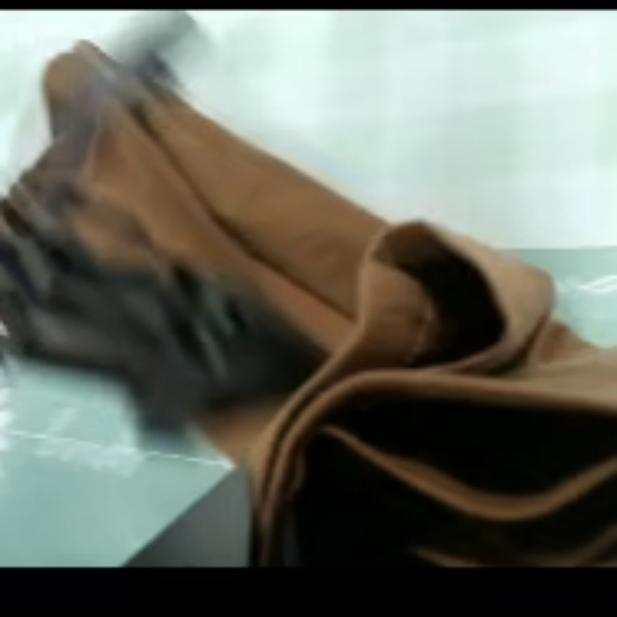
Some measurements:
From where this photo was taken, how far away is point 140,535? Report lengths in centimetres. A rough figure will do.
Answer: In camera coordinates, point 140,535 has a depth of 48 cm.
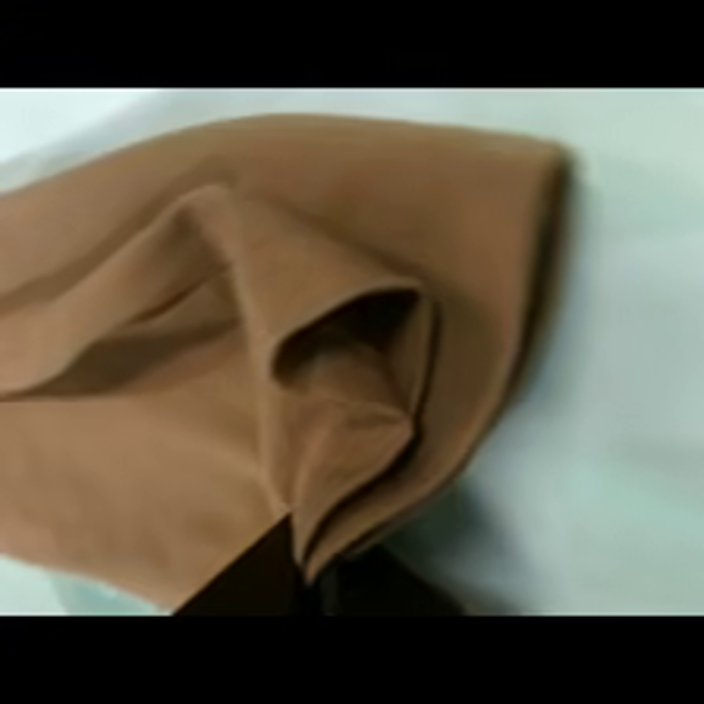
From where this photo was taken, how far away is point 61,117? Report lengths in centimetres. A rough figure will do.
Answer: In camera coordinates, point 61,117 has a depth of 21 cm.
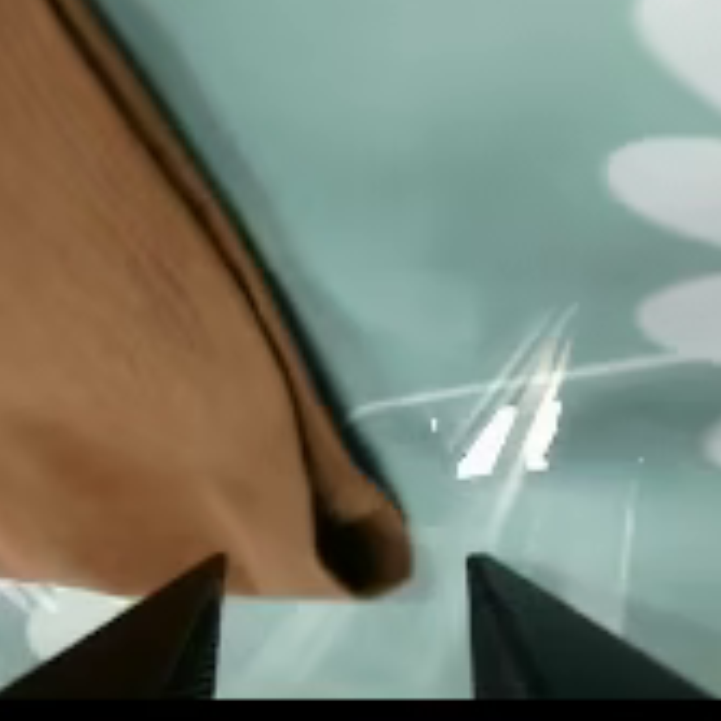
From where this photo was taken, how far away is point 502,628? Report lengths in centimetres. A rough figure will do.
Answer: In camera coordinates, point 502,628 has a depth of 17 cm.
